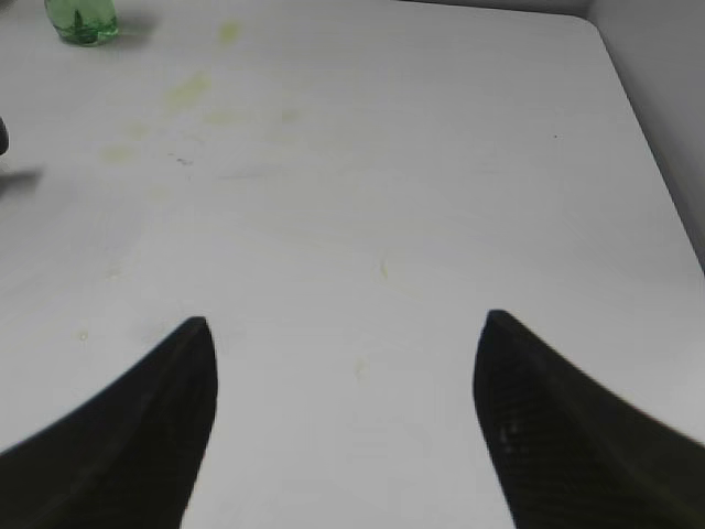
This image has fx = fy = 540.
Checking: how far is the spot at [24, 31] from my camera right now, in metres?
roughly 0.533 m
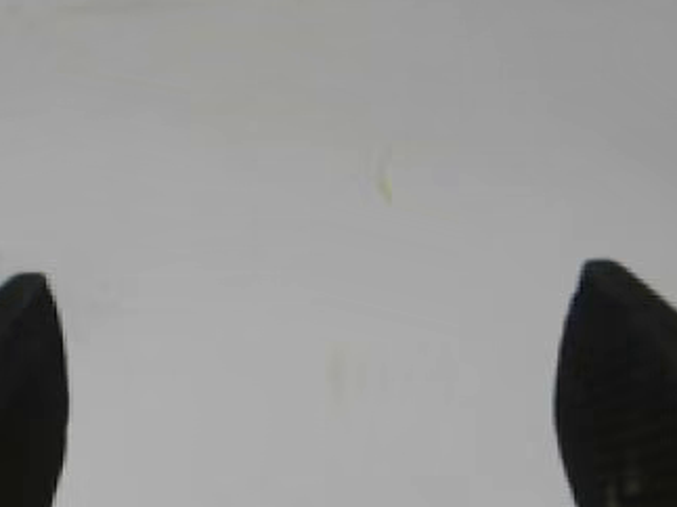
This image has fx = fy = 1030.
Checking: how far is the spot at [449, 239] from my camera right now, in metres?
roughly 0.379 m
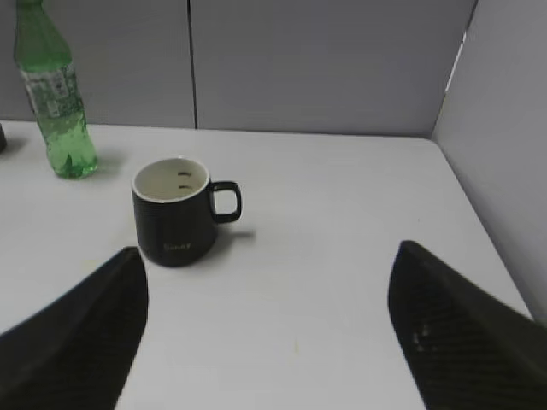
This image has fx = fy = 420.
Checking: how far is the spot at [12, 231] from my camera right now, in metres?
roughly 0.486 m
